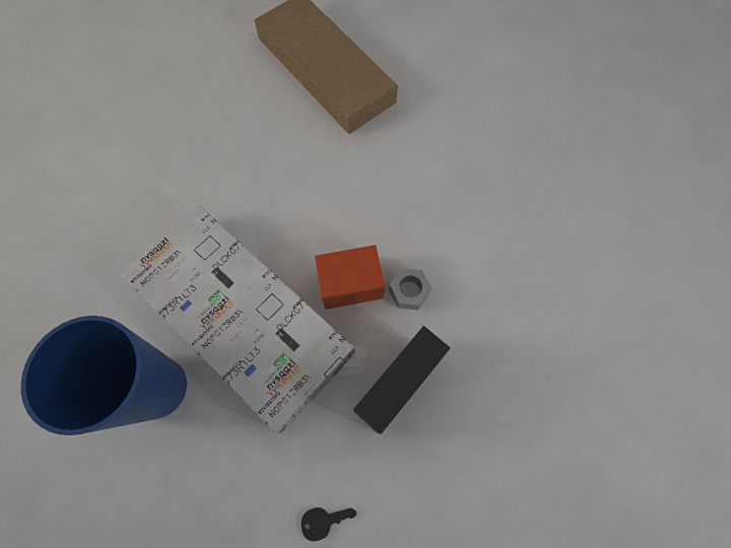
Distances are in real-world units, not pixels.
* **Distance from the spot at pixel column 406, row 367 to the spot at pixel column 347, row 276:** 0.094 m
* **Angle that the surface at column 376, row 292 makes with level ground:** 89°
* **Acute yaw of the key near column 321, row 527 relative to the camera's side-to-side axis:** 14°
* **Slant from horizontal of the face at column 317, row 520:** 0°
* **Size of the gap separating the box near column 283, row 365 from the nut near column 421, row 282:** 0.056 m
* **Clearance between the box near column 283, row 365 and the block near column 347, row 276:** 0.011 m
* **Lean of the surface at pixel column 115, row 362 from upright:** 6°
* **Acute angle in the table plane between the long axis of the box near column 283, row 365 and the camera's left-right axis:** 42°
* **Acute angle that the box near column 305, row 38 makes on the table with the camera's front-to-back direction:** 41°
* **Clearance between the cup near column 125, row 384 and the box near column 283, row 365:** 0.017 m
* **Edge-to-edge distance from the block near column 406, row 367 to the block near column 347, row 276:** 0.047 m
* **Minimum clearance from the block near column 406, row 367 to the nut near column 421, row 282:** 0.028 m
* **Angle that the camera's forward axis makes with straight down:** 19°
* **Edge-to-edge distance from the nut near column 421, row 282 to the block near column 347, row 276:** 0.007 m
